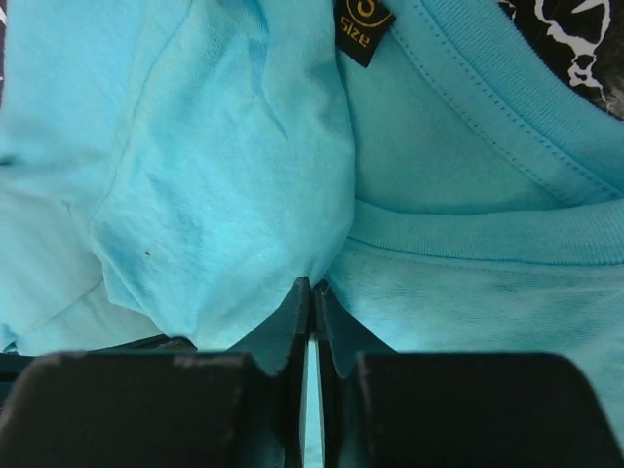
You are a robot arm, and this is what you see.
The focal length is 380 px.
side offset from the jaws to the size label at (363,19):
Right by 1.4 cm
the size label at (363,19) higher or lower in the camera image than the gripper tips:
Higher
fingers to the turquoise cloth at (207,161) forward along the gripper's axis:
3.8 cm
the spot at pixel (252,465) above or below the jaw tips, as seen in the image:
Below
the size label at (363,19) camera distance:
9.8 cm
